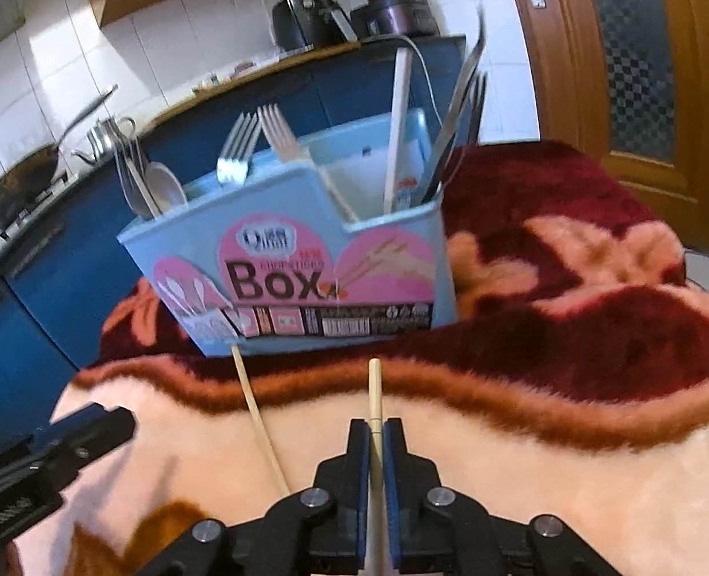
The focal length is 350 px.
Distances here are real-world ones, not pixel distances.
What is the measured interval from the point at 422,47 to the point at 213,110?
78.9 cm

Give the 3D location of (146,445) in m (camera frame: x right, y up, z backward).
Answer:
(-0.137, -0.096, -0.181)

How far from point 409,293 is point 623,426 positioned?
12.2 centimetres

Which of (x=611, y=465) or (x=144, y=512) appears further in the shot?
(x=144, y=512)

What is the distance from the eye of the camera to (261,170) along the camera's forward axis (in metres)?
0.206

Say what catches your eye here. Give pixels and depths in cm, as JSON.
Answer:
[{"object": "wooden chopstick", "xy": [375, 389], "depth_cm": 13.6}]

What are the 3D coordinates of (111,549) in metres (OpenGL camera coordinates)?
(-0.150, -0.145, -0.125)

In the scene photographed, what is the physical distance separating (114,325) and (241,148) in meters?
0.278

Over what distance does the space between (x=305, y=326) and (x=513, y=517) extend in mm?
145

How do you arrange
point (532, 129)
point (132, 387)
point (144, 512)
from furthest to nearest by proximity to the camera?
point (532, 129) > point (132, 387) > point (144, 512)

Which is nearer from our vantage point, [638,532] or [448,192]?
[638,532]

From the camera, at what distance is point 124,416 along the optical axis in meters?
0.143

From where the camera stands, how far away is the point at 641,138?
0.830 m

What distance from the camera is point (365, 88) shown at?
91.9 cm

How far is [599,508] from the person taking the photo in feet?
0.281

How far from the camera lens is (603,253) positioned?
0.641 feet

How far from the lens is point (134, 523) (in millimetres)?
138

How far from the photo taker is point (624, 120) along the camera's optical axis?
33.10 inches
